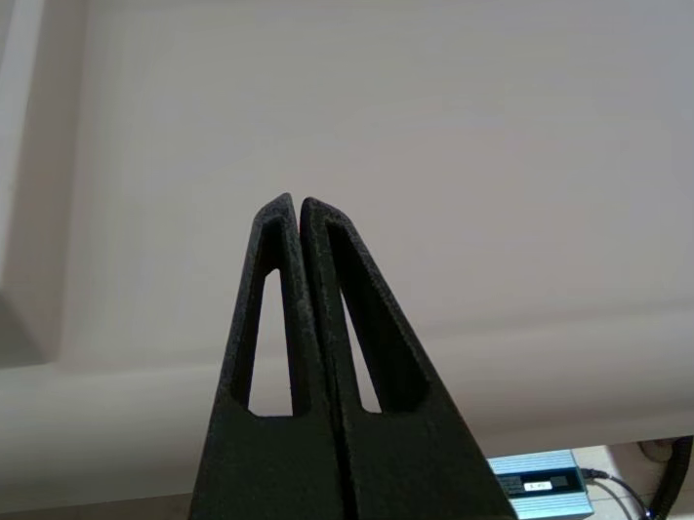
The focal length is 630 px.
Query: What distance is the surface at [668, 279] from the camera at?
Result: Approximately 29cm.
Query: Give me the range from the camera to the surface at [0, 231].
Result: Depth: 20cm.
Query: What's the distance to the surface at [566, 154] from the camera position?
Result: Depth: 32cm.
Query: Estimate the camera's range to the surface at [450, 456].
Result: 8cm, roughly.
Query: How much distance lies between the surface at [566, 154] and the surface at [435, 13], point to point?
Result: Roughly 12cm.
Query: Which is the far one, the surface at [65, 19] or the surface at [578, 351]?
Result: The surface at [65, 19] is farther.
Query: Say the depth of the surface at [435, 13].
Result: The depth is 38cm.
